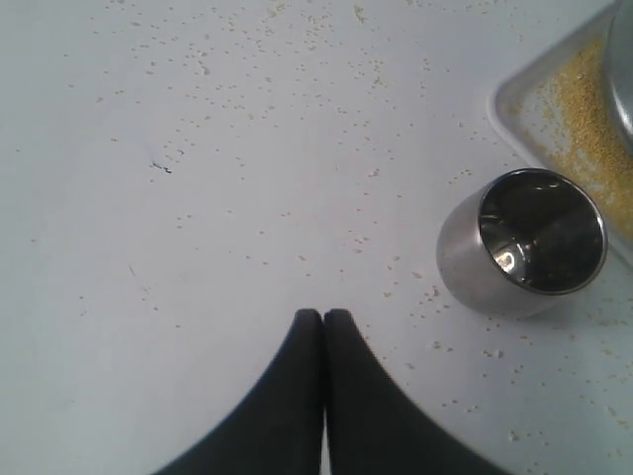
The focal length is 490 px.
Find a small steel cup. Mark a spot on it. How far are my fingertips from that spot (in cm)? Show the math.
Where the fingertips would meet: at (322, 345), depth ≈ 12.0 cm
Small steel cup: at (524, 242), depth ≈ 31.0 cm
Forward = object depth − fingertip depth = 31.0 − 12.0 = 19.0 cm
Right of the fingertips ≈ 13.1 cm
Down from the fingertips ≈ -1.5 cm
Total distance = √(forward² + right² + down²) = √(19.0² + 13.1² + (-1.5)²) = 23.1 cm
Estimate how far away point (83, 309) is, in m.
0.295
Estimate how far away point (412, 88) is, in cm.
37.4
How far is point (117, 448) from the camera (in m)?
0.270
